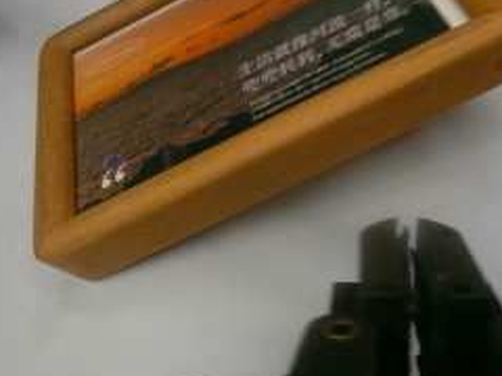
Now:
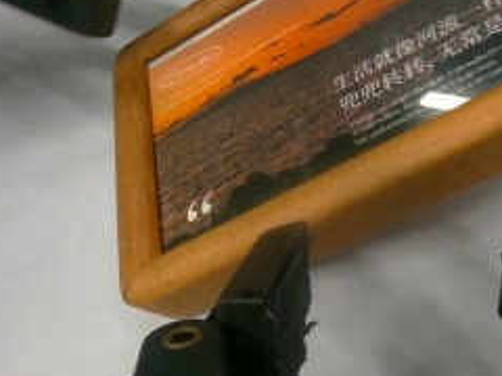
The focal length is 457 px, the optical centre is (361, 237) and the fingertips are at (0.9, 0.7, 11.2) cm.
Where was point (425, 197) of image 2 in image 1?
[312, 164]
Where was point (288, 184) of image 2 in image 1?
[192, 153]
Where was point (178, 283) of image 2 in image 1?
[88, 237]
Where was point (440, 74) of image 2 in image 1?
[326, 62]
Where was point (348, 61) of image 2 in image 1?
[252, 52]
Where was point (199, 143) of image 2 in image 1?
[117, 121]
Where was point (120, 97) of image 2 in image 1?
[43, 81]
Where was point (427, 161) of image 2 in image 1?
[307, 130]
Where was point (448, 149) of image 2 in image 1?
[324, 119]
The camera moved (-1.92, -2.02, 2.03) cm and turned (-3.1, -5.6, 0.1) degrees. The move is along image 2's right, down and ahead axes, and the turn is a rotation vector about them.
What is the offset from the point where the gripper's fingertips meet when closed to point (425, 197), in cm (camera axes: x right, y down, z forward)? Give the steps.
Match in image 1: (312, 164)
Lens distortion: small
Corrected for the turn = (312, 164) rotated by (3.1, 5.6, -0.1) degrees = (356, 139)
Disparity in x = 356 - 425 = -69 px
Pixels from centre = 356 - 361 = -5 px
Depth = (focal length * move right - pixels from centre * move ahead) / disparity = (457 * (-1.92) - (-5) * 2.03) / (-69) = (-877.44 - (-10.15)) / (-69) = -867.29 / (-69) = 12.6 cm
Right of the camera = (x - centre x) * depth / focal length = (425 - 361) * 12.6 / 457 = 1.8 cm
Down from the camera = (y - centre y) * depth / focal length = (197 - 237) * 12.6 / 457 = -1.1 cm
Offset = (right, down, depth) - fingertips = (1.8, -1.1, 12.6) - (0.9, 0.7, 11.2) = (0.9, -1.8, 1.4) cm
Between the fingers? no
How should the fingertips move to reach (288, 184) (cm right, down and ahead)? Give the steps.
Match in image 1: (192, 153)
Lens distortion: small
Corrected for the turn = (192, 153) rotated by (3.1, 5.6, -0.1) degrees = (239, 130)
Disparity in y = 130 - 184 = -54 px
Pixels from centre = 130 - 237 = -107 px
Depth = (focal length * move down - pixels from centre * move ahead) / disparity = (457 * (-2.02) - (-107) * 2.03) / (-54) = (-923.14 - (-217.21)) / (-54) = -705.93 / (-54) = 13.1 cm
Right of the camera = (x - centre x) * depth / focal length = (288 - 361) * 13.1 / 457 = -2.1 cm
Down from the camera = (y - centre y) * depth / focal length = (184 - 237) * 13.1 / 457 = -1.5 cm
Offset = (right, down, depth) - fingertips = (-2.1, -1.5, 13.1) - (0.9, 0.7, 11.2) = (-3.0, -2.2, 1.9) cm
Between the fingers? no
